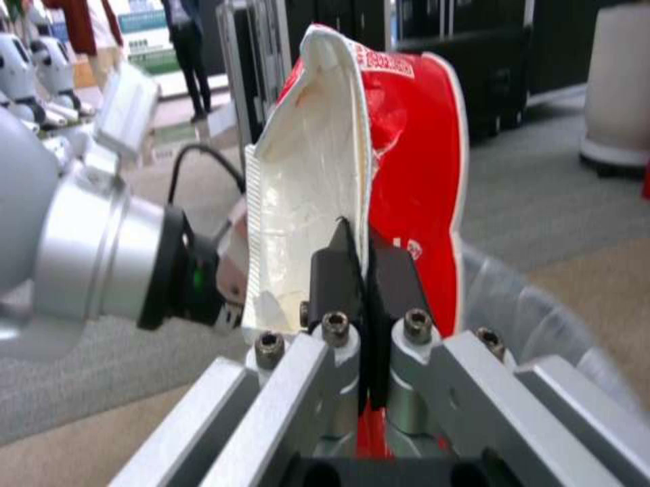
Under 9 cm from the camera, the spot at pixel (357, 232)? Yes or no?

No

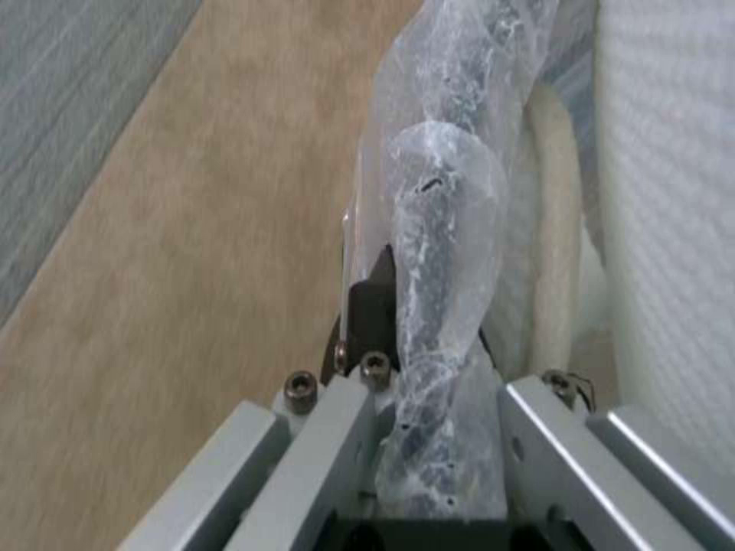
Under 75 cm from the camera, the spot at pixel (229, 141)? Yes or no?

Yes

